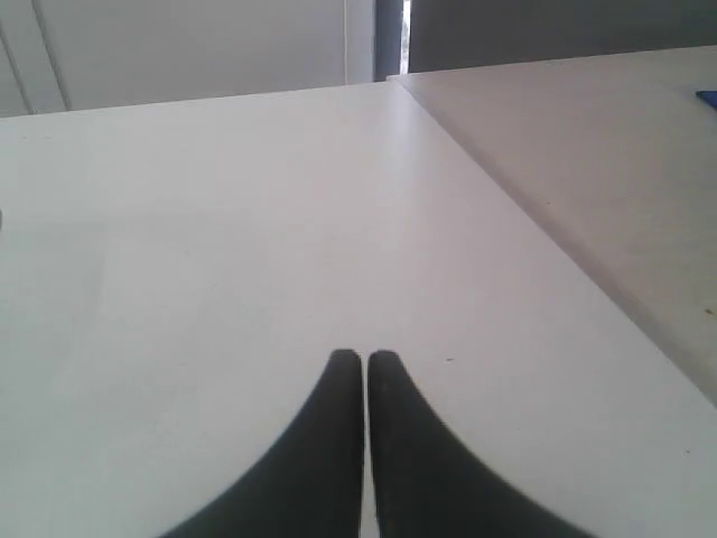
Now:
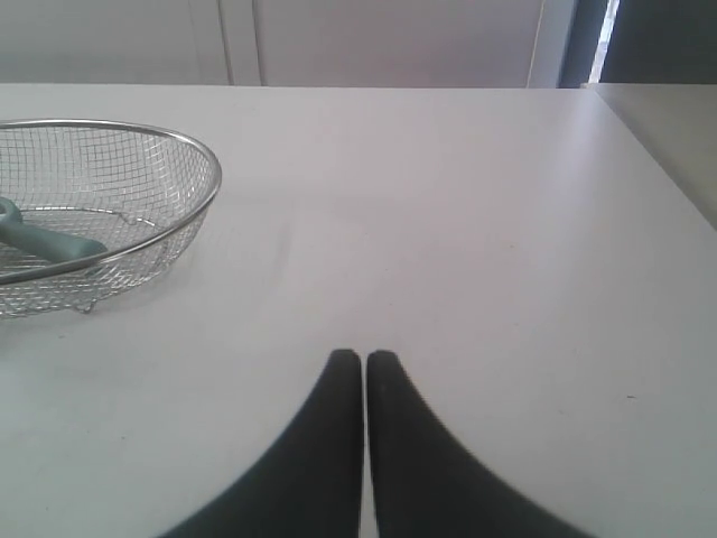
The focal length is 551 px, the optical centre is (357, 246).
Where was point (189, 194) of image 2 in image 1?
out of view
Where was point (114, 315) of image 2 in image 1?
out of view
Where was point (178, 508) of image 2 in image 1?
out of view
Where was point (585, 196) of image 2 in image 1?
[399, 185]
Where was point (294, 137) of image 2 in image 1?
[98, 162]
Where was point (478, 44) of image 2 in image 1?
[292, 45]
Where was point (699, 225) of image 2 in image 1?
[497, 198]
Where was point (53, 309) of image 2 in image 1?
out of view
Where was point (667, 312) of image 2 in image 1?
[476, 283]
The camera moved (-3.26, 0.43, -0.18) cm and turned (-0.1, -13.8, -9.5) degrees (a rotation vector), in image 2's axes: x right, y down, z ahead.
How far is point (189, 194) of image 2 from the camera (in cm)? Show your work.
Match in image 1: out of view, so can't triangulate
Depth by eye ≈ 41.1 cm
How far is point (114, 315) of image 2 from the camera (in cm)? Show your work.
Match in image 1: out of view, so can't triangulate
Depth by eye ≈ 36.0 cm
